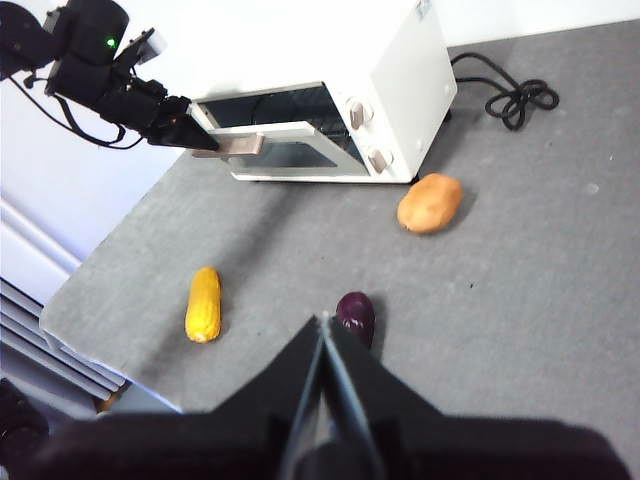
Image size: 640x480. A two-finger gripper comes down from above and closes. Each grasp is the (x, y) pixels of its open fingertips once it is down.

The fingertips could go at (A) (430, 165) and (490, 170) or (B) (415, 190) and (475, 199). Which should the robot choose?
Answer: B

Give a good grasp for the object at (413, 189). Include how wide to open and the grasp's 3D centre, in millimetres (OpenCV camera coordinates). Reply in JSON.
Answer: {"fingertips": [[394, 214], [452, 231]], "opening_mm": 88, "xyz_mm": [117, -20, 564]}

